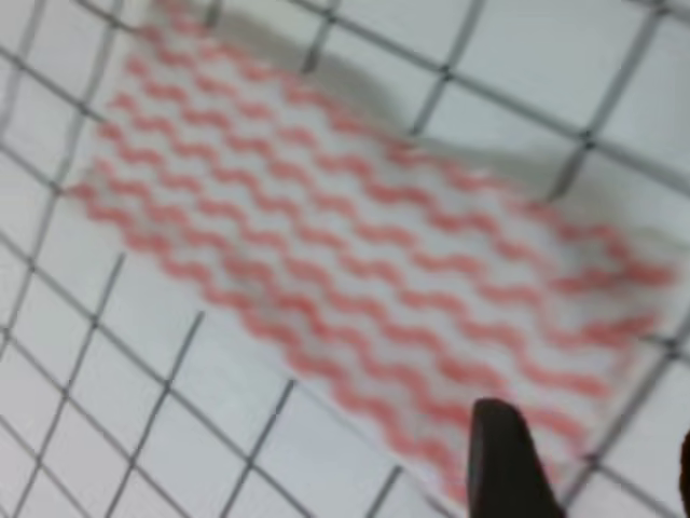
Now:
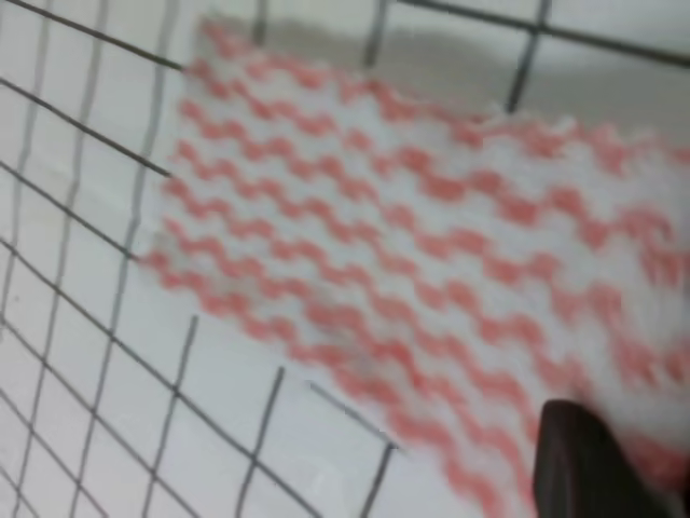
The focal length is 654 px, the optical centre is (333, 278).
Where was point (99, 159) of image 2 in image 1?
[35, 97]
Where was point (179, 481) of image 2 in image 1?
[90, 401]
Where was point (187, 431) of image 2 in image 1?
[102, 357]
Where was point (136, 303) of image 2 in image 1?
[62, 238]
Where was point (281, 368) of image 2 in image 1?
[202, 311]
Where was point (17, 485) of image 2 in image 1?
out of view
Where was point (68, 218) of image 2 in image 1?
out of view
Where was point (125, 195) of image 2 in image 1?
[60, 137]
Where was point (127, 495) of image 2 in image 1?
[35, 411]
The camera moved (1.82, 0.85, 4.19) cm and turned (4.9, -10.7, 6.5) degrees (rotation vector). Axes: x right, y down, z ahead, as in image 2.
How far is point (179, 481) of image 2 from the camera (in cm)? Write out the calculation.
Same point in image 1: (90, 401)
Lens distortion: small
Without the rotation = (90, 401) rotated by (-4.9, 10.7, -6.5) degrees = (236, 472)
Disparity in x = 236 - 179 = 57 px
Pixels from centre = 236 - 333 = -97 px
Depth = (focal length * move right - pixels from centre * move ahead) / disparity = (654 * 1.82 - (-97) * 4.19) / 57 = (1190.28 - (-406.43)) / 57 = 1596.71 / 57 = 28.0 cm
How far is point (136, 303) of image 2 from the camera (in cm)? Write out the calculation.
Same point in image 1: (62, 238)
Lens distortion: small
Without the rotation = (62, 238) rotated by (-4.9, 10.7, -6.5) degrees = (197, 317)
Disparity in x = 197 - 136 = 61 px
Pixels from centre = 197 - 333 = -136 px
Depth = (focal length * move right - pixels from centre * move ahead) / disparity = (654 * 1.82 - (-136) * 4.19) / 61 = (1190.28 - (-569.84)) / 61 = 1760.12 / 61 = 28.9 cm
